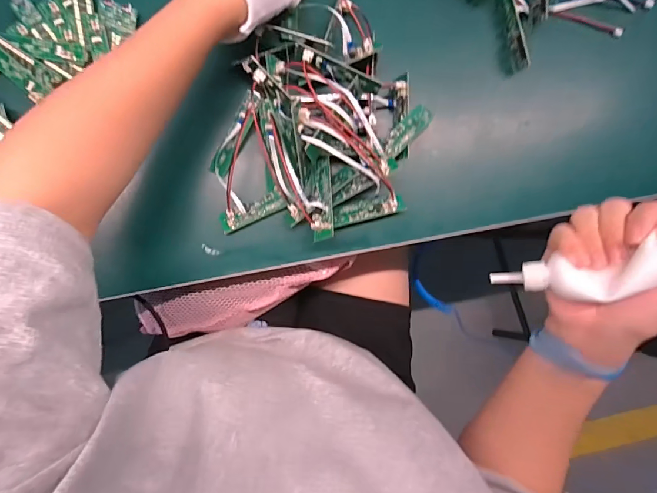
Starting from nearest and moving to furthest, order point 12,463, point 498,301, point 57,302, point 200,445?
point 12,463, point 57,302, point 200,445, point 498,301

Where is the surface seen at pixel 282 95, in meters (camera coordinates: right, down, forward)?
(-0.042, -0.135, 0.332)

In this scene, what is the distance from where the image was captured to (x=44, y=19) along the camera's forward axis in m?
0.34

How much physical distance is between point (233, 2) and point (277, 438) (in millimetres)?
316

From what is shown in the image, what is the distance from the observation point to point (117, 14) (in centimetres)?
34.1

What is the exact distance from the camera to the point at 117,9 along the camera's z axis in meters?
0.34

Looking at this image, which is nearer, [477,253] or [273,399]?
[273,399]

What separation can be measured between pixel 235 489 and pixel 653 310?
27.9 centimetres

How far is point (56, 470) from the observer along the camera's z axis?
147 mm

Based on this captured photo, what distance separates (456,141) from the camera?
0.40 metres

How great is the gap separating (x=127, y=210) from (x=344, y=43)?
0.913 ft

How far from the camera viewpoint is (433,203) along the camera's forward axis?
0.39 metres

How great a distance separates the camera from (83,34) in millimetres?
336

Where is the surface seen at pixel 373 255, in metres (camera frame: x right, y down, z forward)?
(0.060, 0.012, 0.502)

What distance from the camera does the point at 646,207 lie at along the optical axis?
0.26 meters

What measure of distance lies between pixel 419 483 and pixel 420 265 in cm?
42.5

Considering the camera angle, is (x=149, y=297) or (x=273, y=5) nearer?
(x=273, y=5)

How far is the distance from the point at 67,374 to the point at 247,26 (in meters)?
0.27

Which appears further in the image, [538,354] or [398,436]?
[538,354]

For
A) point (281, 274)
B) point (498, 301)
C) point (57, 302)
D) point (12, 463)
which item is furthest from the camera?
point (498, 301)

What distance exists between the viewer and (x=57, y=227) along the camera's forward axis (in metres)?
0.21

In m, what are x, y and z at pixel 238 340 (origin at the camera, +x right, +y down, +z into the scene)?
(-0.096, 0.100, 0.388)

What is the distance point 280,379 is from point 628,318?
243mm
